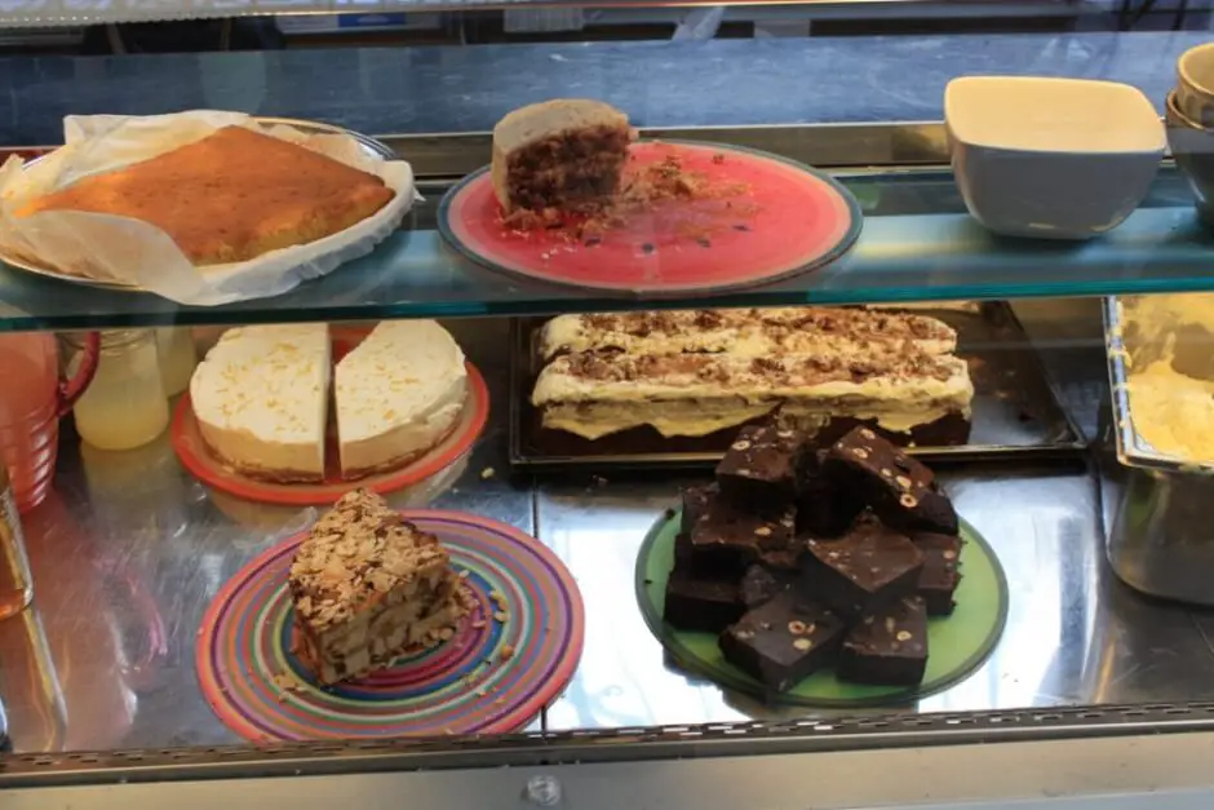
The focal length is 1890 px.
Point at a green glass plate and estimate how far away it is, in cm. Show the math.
Position in the image: (823, 686)
Opposite edges: (647, 624), (998, 634)
Size in pixels = √((998 − 647)² + (634 − 624)²) = 351 px
True size ≈ 23.2 cm
Distance from the camera = focal length × true size ÷ size in pixels = 1890 × 23.2 ÷ 351 = 124.9 cm
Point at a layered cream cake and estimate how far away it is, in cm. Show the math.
Position in the image: (753, 373)
Opposite edges: (540, 373), (966, 373)
Size in pixels = 966 − 540 = 426 px
True size ≈ 31.8 cm
Distance from the camera = focal length × true size ÷ size in pixels = 1890 × 31.8 ÷ 426 = 141.1 cm
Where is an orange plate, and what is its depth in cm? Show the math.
Position in the image: (332, 474)
Opposite edges: (187, 469), (479, 433)
Size in pixels = √((479 − 187)² + (469 − 433)²) = 294 px
True size ≈ 21.4 cm
Distance from the camera = focal length × true size ÷ size in pixels = 1890 × 21.4 ÷ 294 = 137.6 cm
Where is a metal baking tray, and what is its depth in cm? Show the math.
Position in the image: (979, 340)
Opposite edges: (510, 429), (1053, 390)
Size in pixels = √((1053 − 510)² + (429 − 390)²) = 544 px
True size ≈ 40.3 cm
Distance from the camera = focal length × true size ÷ size in pixels = 1890 × 40.3 ÷ 544 = 140.0 cm
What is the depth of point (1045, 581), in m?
1.291
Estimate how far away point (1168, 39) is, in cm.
130.9
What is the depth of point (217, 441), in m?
1.363
